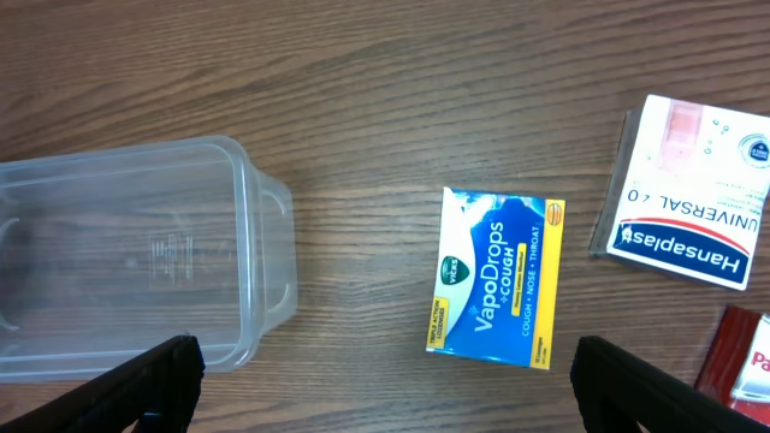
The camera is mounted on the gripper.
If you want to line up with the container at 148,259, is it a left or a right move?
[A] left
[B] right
A

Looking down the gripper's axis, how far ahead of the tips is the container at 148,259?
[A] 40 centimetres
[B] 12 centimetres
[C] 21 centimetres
C

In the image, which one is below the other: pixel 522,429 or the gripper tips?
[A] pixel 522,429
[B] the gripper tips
A

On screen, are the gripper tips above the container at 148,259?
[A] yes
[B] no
B

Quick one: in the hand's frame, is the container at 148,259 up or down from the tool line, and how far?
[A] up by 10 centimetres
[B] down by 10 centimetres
B

